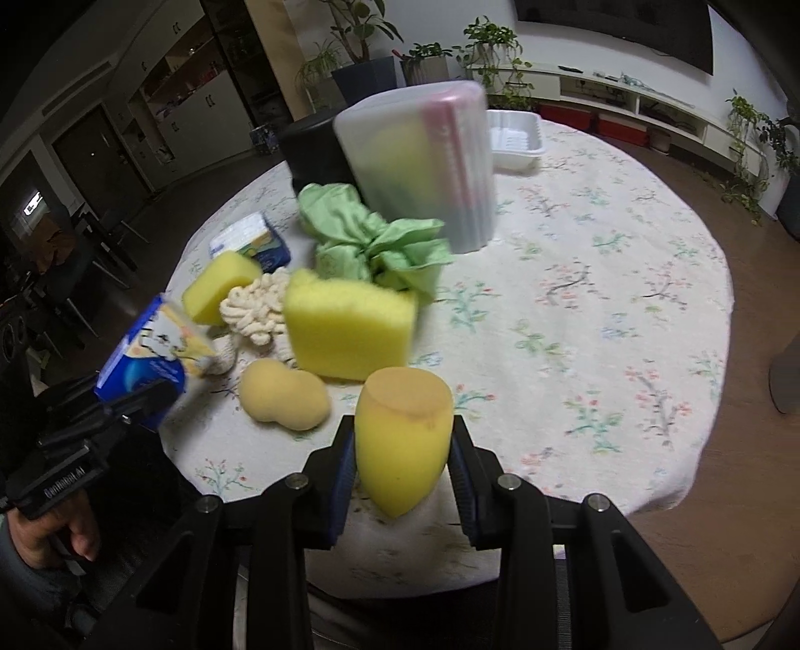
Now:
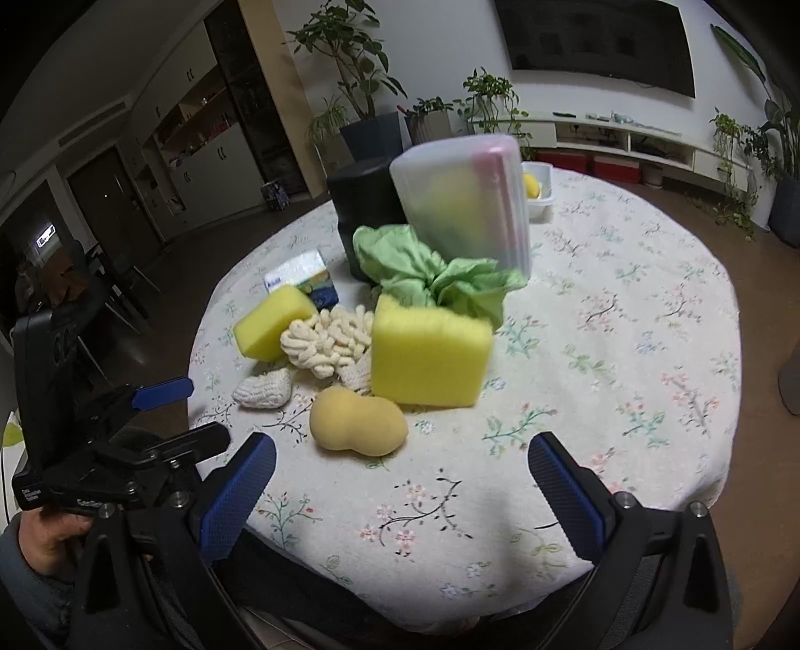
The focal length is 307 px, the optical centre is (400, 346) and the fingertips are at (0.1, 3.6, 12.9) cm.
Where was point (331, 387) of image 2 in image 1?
[268, 355]
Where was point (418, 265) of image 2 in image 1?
[350, 230]
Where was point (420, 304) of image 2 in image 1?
[351, 272]
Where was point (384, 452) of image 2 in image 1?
[306, 426]
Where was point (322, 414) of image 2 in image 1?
[248, 386]
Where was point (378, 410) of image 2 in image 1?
[298, 384]
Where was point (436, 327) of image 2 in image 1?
[348, 306]
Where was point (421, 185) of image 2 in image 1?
[366, 139]
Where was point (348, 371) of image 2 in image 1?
[282, 339]
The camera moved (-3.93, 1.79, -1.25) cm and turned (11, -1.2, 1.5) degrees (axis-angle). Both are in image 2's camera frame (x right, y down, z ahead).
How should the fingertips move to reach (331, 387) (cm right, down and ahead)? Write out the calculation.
Match in image 1: (268, 355)
Lens distortion: too large to triangulate
Estimated depth ≈ 18.1 cm
Right of the camera ≈ -4.2 cm
Down from the camera ≈ 2.5 cm
From the fingertips = (right, down, depth) − fingertips = (-4.2, 2.5, 18.1) − (0.1, 3.6, 12.9) = (-4.3, -1.1, 5.2) cm
Would closing now pinch that exact spot? no
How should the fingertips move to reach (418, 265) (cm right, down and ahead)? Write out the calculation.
Match in image 1: (350, 230)
Lens distortion: small
With the camera's turn undone = (350, 230) rotated by (-11, 1.2, -1.5) degrees = (357, 295)
Parallax in x = 357 − 418 = -61 px
Pixels from centre = 357 − 400 = -43 px
Depth = (focal length × move right − pixels from centre × move ahead) / parallax = (307 × (-3.93) − (-43) × (-1.25)) / (-61) = (-1206.51 − 53.75) / (-61) = -1260.26 / (-61) = 20.7 cm
Right of the camera ≈ 1.2 cm
Down from the camera ≈ -5.7 cm
From the fingertips = (right, down, depth) − fingertips = (1.2, -5.7, 20.7) − (0.1, 3.6, 12.9) = (1.1, -9.3, 7.8) cm
Would closing now pinch that exact spot? no
